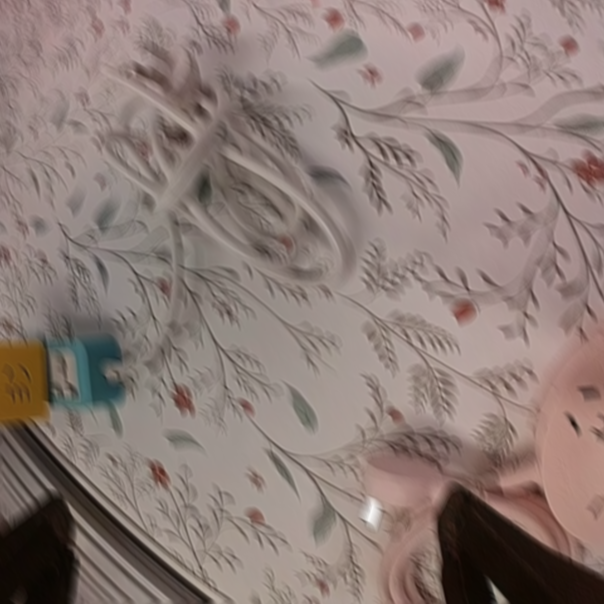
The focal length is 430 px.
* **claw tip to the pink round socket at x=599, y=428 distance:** 140 mm.
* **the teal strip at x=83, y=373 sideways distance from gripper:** Left: 114 mm.
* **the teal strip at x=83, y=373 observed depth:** 277 mm.
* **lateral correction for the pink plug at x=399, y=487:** Right.
